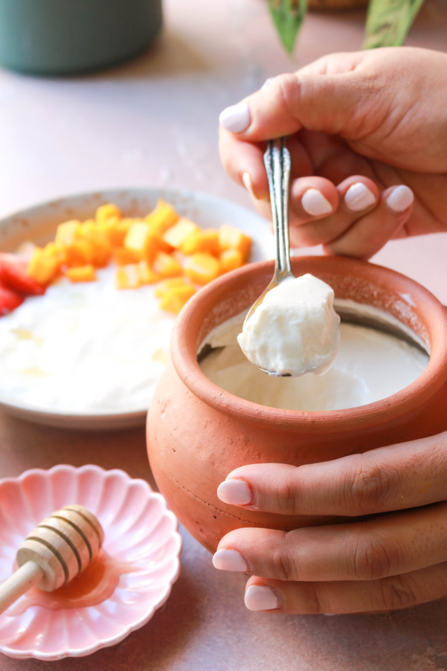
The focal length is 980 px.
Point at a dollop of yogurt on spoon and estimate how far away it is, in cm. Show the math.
Position in the image: (293, 329)
Edge pixels: (260, 367), (330, 286)
Size in the image = sqrt((330 - 260)^2 + (367 - 286)^2) = 107 px
Actual size ≈ 3.7 cm
Depth = focal length * actual size / size in the image = 980 * 3.7 / 107 = 33.9 cm
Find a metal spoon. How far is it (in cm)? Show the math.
Position in the image: (279, 216)
Edge pixels: (271, 373), (281, 138)
Size in the image = sqrt((281 - 271)^2 + (373 - 138)^2) = 235 px
Actual size ≈ 9.5 cm
Depth = focal length * actual size / size in the image = 980 * 9.5 / 235 = 39.6 cm
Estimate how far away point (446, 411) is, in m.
0.33
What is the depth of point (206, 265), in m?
0.56
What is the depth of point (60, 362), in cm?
48.2
